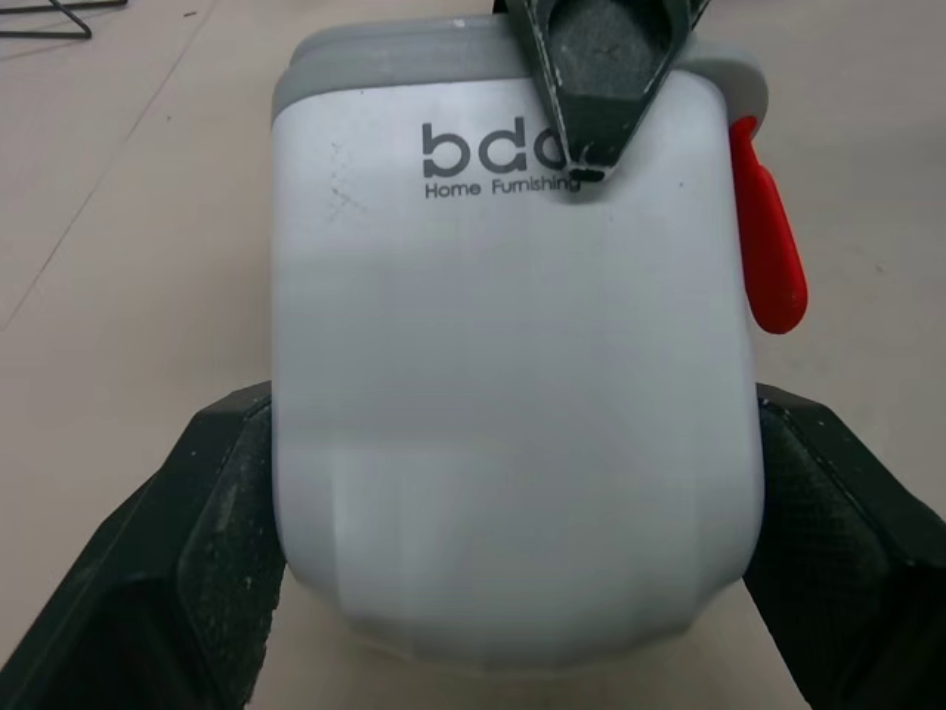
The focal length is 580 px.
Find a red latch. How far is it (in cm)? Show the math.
Pixel: (776, 287)
Edge pixels: (739, 121), (786, 331)
Apparent size = sqrt((786 - 739)^2 + (331 - 121)^2) = 215 px
Physical size ≈ 3.2 cm
Distance = focal length * physical size / apparent size = 580 * 3.2 / 215 = 8.6 cm
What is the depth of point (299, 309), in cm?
7.1
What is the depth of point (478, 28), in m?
0.07
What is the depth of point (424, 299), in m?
0.07
